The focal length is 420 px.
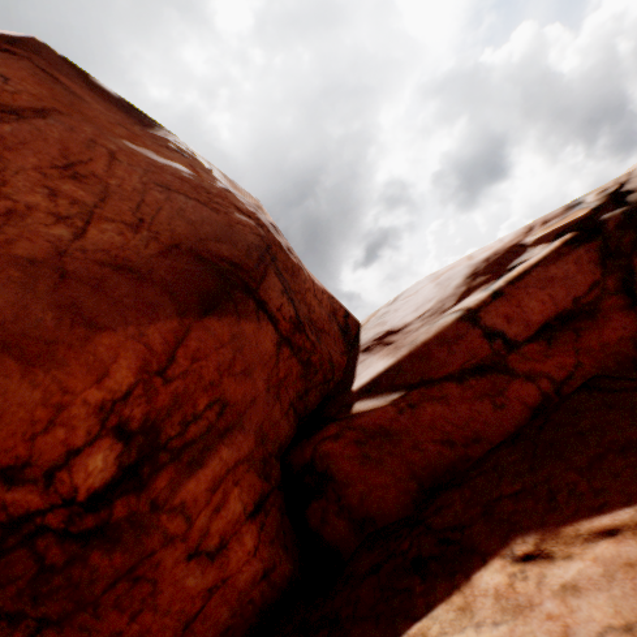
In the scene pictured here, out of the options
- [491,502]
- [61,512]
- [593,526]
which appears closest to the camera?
[593,526]

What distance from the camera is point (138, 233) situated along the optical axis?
20.7ft

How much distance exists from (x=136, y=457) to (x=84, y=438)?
632 millimetres

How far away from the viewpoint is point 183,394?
5.51 meters

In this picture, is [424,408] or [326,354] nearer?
[424,408]

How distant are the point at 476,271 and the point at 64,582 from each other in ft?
29.3

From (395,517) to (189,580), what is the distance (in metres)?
2.90

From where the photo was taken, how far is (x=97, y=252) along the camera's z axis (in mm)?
5750

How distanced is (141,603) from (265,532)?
5.61ft

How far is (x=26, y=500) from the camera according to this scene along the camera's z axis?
4.65 meters

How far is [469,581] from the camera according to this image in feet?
15.2

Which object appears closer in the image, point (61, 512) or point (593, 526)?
point (593, 526)

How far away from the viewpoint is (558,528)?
4698 mm

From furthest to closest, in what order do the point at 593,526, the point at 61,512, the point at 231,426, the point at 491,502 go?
the point at 231,426 → the point at 491,502 → the point at 61,512 → the point at 593,526

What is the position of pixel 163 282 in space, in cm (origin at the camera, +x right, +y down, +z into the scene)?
(-227, -54, 614)

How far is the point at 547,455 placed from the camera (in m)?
5.63

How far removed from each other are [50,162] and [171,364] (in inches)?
150

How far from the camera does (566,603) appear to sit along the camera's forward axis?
3.96 m

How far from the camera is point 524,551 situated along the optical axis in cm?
464

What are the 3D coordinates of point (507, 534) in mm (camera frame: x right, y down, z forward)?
(2214, 2522, 4943)

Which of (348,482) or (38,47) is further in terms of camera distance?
(38,47)

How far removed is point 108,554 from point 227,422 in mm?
1992

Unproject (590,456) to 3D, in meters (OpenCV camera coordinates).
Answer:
(3.46, 1.75, 5.30)
